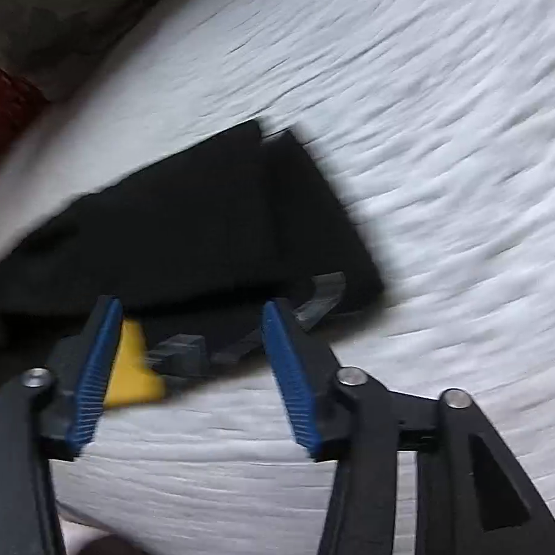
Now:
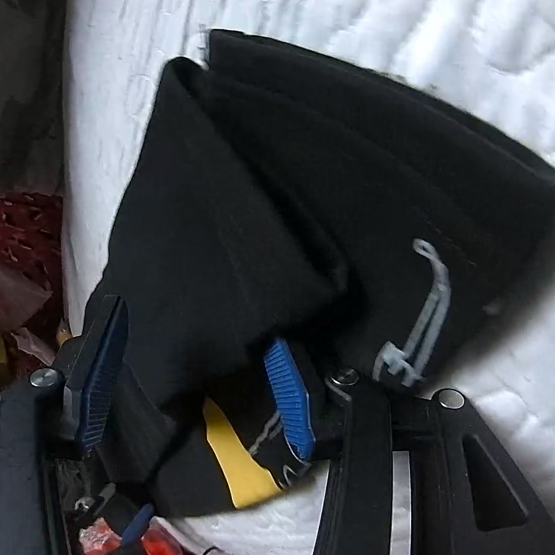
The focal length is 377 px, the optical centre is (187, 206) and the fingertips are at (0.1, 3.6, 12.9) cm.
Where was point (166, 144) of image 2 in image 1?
[216, 157]
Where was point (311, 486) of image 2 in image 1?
[179, 400]
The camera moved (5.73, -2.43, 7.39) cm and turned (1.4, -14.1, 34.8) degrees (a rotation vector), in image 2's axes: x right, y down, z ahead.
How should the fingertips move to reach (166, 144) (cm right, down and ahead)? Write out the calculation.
Same point in image 1: (216, 157)
Lens distortion: small
With the camera's turn undone = (216, 157) rotated by (-1.4, 14.1, -34.8) degrees = (274, 128)
Shift in x = 274 − 166 = 108 px
Pixels from centre = 274 − 187 = 87 px
Depth = (focal length × move right − pixels from centre × move ahead) / shift = (377 × 5.73 − 87 × 7.39) / 108 = (2160.21 − 642.93) / 108 = 1517.28 / 108 = 14.0 cm
Right of the camera = (x − centre x) × depth / focal length = (166 − 187) × 14.0 / 377 = -0.8 cm
Down from the camera = (y − centre y) × depth / focal length = (144 − 206) × 14.0 / 377 = -2.3 cm
From the fingertips = (right, down, depth) − fingertips = (-0.8, -2.3, 14.0) − (0.1, 3.6, 12.9) = (-0.9, -5.9, 1.1) cm
Between the fingers? no
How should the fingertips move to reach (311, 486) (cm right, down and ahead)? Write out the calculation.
Same point in image 1: (179, 400)
Lens distortion: too large to triangulate
Depth by eye ≈ 10.9 cm
Right of the camera ≈ 4.8 cm
Down from the camera ≈ 10.7 cm
From the fingertips = (right, down, depth) − fingertips = (4.8, 10.7, 10.9) − (0.1, 3.6, 12.9) = (4.7, 7.1, -2.0) cm
Between the fingers? no
